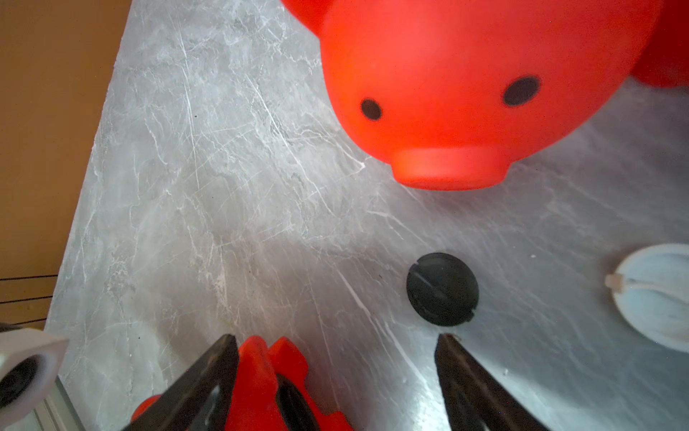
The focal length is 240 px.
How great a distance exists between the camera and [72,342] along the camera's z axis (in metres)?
0.32

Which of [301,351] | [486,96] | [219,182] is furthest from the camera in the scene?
[219,182]

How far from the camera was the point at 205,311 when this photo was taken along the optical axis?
0.21 m

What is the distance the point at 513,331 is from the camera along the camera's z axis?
0.12 m

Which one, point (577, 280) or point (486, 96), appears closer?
point (486, 96)

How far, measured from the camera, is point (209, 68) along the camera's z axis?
248mm

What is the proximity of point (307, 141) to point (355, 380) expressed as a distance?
0.15m

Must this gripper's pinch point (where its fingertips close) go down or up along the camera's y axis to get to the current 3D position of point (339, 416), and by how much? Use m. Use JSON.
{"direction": "down", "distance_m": 0.063}

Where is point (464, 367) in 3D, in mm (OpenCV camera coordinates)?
(40, 46, 75)

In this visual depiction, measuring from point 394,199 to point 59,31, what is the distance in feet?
1.70

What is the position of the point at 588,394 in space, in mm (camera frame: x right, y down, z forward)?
(106, 72, 101)

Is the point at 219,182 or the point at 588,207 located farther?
the point at 219,182

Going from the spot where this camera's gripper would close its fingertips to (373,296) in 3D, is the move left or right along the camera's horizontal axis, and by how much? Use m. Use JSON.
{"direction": "right", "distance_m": 0.021}

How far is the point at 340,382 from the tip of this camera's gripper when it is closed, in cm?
7.3

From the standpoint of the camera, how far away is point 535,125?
0.214 ft

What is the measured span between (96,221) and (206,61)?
259 millimetres

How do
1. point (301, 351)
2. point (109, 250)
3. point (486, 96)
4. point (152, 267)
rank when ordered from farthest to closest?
1. point (109, 250)
2. point (152, 267)
3. point (301, 351)
4. point (486, 96)

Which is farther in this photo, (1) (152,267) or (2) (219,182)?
(1) (152,267)

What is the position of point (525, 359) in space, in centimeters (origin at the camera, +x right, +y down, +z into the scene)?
(8.7, 6.4, 11.1)

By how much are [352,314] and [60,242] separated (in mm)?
510

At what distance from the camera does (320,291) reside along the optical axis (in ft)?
0.53

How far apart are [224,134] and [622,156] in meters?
0.26

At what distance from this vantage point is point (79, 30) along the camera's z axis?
1.154 ft

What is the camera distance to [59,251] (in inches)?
15.24

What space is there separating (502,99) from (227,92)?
23.8 centimetres

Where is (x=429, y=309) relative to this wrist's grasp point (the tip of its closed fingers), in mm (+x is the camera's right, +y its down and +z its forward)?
(48, -3, 31)

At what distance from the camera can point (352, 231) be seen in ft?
0.52
